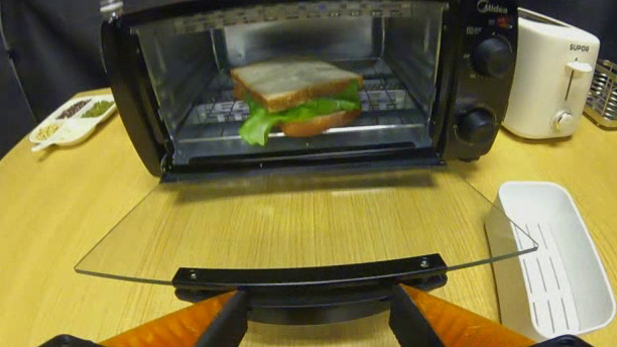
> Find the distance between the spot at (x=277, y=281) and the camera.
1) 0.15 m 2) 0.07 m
1) 0.15 m
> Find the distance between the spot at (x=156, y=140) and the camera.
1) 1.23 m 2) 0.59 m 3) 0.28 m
3) 0.28 m
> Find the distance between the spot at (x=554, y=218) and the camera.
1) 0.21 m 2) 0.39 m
1) 0.21 m
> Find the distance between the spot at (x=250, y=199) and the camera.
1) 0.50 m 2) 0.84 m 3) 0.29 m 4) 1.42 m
3) 0.29 m
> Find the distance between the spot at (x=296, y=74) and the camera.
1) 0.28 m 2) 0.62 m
1) 0.28 m
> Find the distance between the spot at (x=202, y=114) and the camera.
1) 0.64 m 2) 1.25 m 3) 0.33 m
3) 0.33 m
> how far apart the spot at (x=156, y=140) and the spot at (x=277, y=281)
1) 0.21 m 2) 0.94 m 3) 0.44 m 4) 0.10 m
1) 0.21 m
